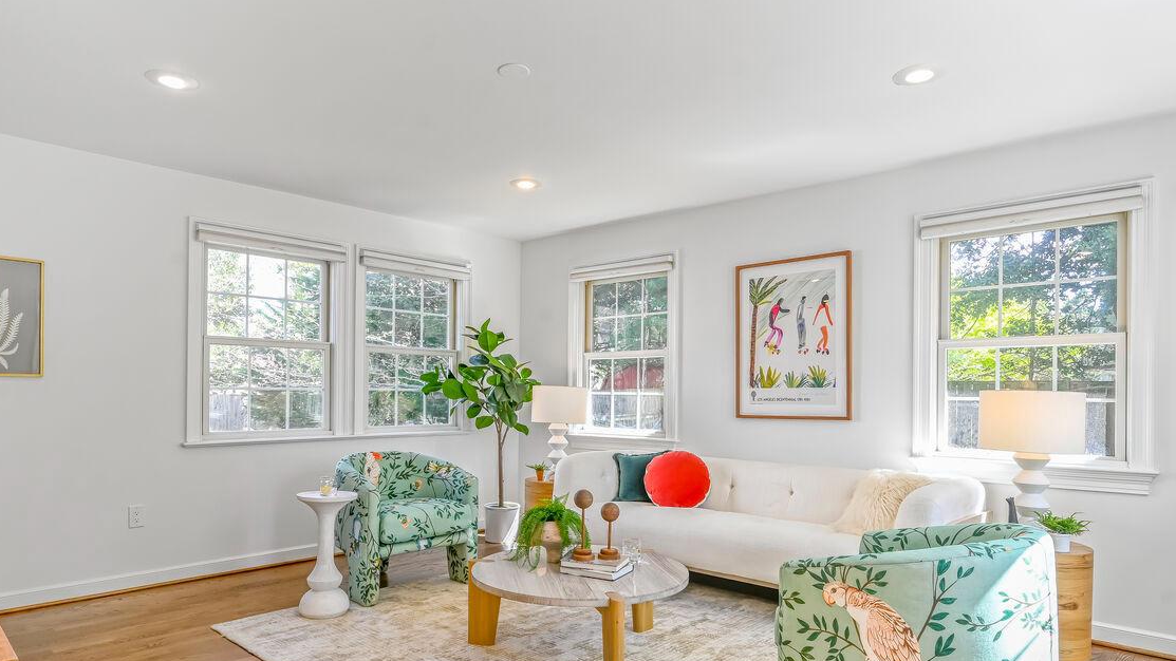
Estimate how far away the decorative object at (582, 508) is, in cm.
311.2
